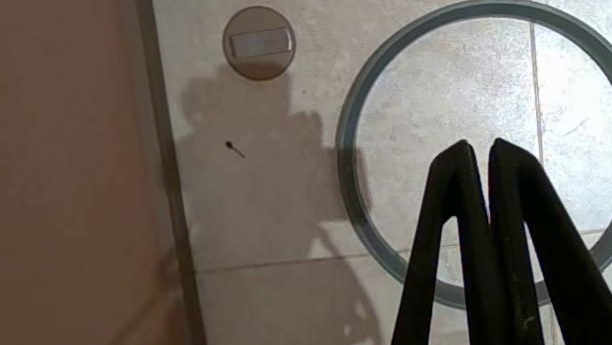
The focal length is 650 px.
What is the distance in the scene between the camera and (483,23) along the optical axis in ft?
1.71

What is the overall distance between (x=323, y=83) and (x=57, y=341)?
275 millimetres

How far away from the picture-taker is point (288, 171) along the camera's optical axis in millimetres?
561

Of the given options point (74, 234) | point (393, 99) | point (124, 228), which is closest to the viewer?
point (74, 234)

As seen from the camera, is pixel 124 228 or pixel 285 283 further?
pixel 285 283

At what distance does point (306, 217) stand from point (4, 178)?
0.26 metres

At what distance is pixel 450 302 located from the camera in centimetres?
56.0

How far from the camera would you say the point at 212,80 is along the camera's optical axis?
56.0cm

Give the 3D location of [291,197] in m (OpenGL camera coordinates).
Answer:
(-0.012, -0.022, -0.564)

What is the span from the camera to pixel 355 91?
54.3 centimetres

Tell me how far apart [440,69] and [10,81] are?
1.003 ft

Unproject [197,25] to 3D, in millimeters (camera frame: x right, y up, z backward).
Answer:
(-85, 117, -556)

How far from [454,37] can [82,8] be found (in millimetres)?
270

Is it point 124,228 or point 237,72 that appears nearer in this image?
point 124,228

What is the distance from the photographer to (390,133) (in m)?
0.54

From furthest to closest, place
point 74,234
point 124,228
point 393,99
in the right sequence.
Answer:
point 393,99
point 124,228
point 74,234

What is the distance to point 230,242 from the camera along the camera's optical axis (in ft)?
1.89

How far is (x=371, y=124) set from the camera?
1.788 feet

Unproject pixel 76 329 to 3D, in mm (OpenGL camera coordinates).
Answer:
(-131, -92, -407)

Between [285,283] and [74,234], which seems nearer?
[74,234]

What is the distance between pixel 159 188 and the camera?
0.54m

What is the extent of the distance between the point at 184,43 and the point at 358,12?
0.14 meters

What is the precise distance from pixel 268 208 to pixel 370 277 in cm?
10.5
